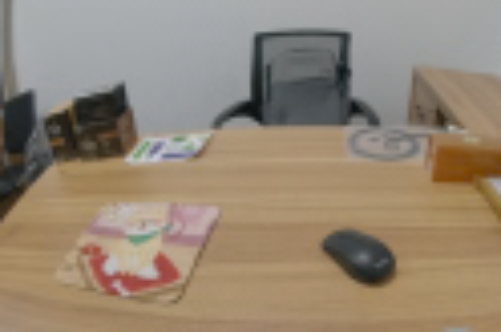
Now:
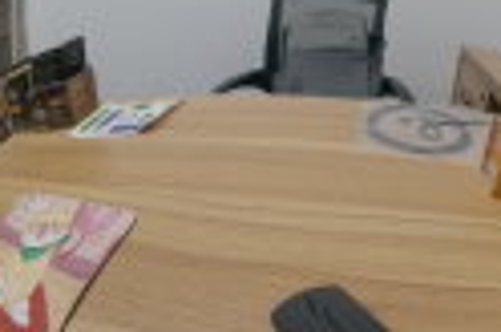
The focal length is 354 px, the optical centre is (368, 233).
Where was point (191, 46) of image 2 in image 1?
[178, 80]
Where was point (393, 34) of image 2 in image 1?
[356, 60]
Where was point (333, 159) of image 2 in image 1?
[333, 168]
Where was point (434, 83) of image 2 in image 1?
[394, 98]
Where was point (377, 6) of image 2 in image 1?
[343, 39]
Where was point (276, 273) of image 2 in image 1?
[318, 228]
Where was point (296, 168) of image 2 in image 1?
[313, 175]
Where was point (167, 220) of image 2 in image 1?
[243, 209]
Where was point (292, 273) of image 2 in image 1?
[326, 227]
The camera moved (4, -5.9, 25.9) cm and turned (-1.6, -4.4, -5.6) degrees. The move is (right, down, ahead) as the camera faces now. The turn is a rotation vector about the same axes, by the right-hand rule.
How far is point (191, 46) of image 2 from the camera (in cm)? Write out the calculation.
In image 1: (178, 80)
Lens distortion: too large to triangulate
Depth ≈ 144.3 cm
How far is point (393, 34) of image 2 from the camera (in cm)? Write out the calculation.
In image 1: (356, 60)
Lens distortion: too large to triangulate
Depth ≈ 143.9 cm
